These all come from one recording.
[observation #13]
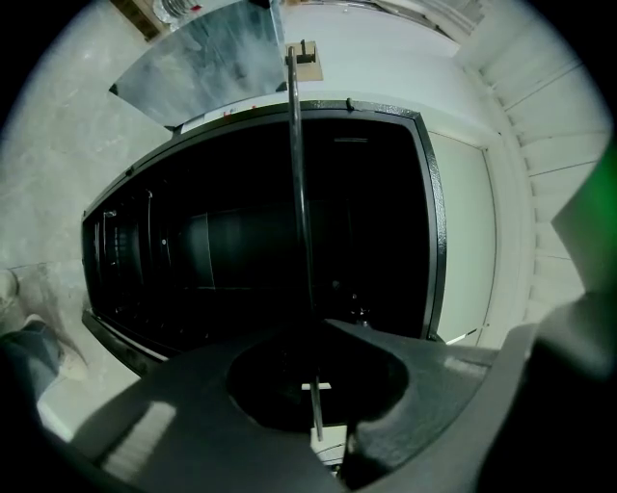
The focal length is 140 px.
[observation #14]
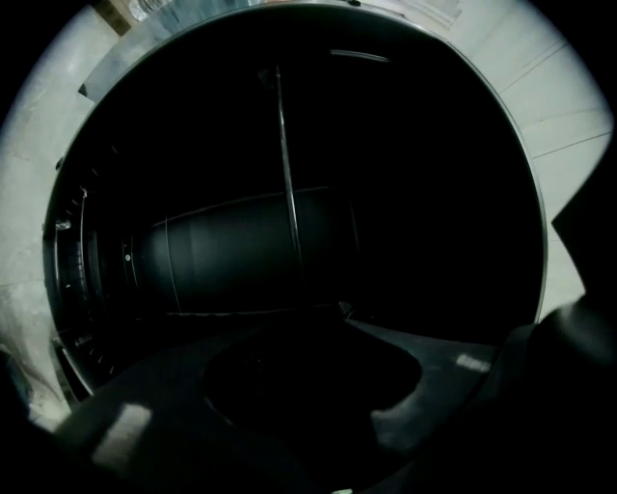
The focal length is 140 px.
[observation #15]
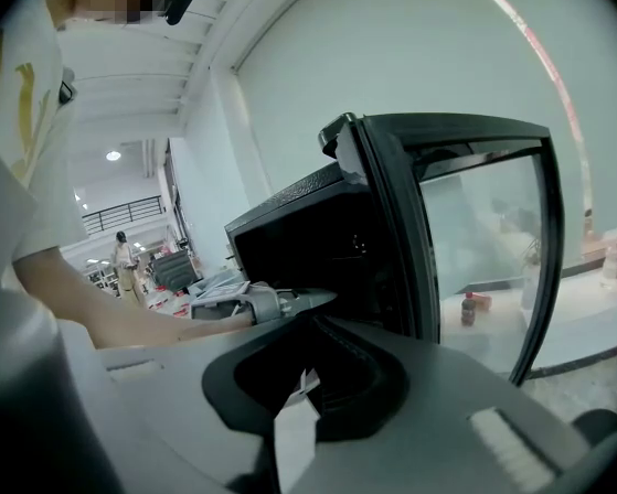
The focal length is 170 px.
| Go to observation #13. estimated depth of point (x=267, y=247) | 17 in. |
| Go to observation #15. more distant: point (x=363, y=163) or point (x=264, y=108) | Point (x=264, y=108). |
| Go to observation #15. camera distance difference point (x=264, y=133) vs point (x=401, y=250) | 39 in. |
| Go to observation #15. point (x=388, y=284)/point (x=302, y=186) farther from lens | Point (x=302, y=186). |
